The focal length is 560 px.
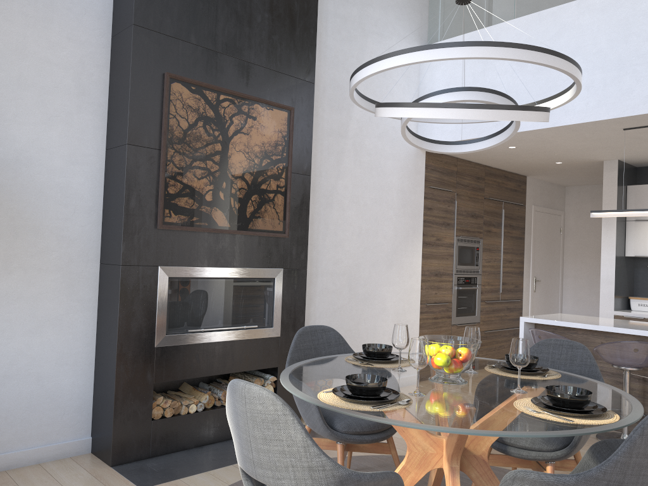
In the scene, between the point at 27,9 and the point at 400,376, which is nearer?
the point at 400,376

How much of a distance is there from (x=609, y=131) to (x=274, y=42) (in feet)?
9.84

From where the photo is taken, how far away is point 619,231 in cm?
617

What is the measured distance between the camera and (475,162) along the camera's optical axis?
6642 mm

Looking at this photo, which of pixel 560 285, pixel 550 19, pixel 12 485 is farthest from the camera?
pixel 560 285

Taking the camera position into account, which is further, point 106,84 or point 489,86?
point 489,86

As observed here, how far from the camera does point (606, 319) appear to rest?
4994mm

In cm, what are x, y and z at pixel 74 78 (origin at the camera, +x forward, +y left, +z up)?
(349, 155, 103)

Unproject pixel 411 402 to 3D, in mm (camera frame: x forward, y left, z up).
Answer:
(2079, -322, -592)

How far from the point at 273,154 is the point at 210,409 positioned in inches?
73.4

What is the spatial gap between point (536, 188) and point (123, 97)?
595cm

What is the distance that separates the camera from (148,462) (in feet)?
11.3

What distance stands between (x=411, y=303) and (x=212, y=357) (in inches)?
103

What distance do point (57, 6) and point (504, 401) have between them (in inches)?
132

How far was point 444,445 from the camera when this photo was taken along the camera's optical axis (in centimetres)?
244

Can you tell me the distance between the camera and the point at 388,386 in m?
2.35

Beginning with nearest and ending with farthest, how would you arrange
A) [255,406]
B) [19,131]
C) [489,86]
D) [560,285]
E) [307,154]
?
[255,406] < [19,131] < [307,154] < [489,86] < [560,285]

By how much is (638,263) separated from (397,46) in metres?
3.73

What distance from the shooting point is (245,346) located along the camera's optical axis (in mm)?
4003

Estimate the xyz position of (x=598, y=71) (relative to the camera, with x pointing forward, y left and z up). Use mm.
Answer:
(4562, -2230, 1397)

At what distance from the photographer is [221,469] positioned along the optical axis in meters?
3.37

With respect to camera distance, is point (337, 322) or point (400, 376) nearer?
point (400, 376)

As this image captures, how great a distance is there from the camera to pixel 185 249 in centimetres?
367
